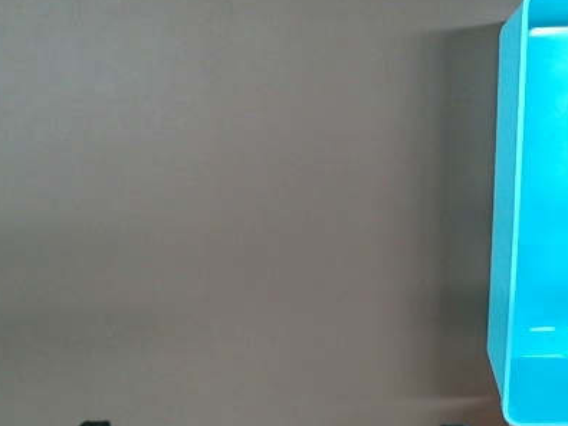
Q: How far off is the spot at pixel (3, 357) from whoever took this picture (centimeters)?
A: 56.1
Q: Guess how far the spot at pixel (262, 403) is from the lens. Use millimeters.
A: 538
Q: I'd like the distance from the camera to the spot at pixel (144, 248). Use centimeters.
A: 52.0
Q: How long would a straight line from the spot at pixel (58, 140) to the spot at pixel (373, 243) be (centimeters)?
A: 29.5
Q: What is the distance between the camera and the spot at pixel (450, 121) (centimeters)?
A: 46.5
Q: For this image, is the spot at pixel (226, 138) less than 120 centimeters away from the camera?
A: Yes
